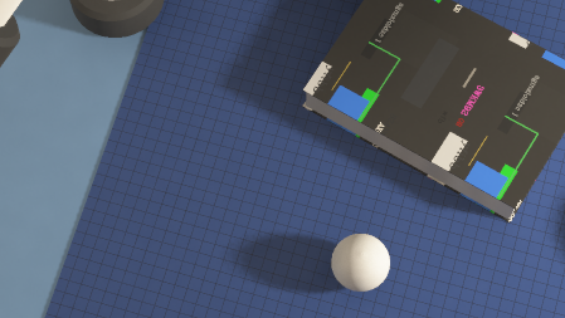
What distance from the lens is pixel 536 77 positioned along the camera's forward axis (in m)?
0.951

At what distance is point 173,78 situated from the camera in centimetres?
98.3

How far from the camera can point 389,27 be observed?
965mm

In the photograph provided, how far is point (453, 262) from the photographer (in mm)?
933

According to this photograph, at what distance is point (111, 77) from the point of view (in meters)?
0.985

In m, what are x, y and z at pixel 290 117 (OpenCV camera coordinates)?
(0.005, -0.030, 0.972)

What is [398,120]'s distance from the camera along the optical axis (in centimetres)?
93.9

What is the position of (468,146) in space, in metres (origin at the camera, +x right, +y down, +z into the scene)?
(0.129, -0.009, 0.932)

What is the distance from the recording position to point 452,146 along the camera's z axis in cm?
93.2

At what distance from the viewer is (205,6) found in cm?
100.5

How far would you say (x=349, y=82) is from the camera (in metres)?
0.950
